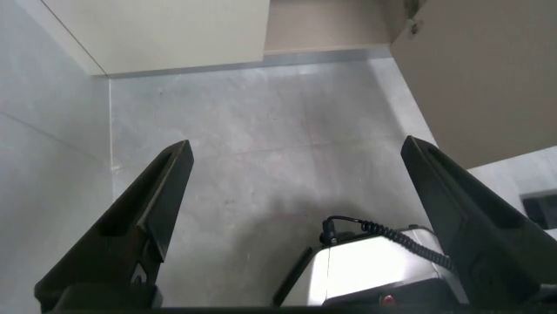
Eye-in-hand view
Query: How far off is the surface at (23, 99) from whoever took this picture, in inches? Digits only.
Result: 17.2
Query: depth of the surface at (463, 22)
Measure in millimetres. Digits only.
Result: 579
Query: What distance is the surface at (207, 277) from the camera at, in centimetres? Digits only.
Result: 70.9
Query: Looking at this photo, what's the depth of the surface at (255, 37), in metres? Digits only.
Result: 0.665
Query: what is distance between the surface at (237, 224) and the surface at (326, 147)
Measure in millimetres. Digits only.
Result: 333
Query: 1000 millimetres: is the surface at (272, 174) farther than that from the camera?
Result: No
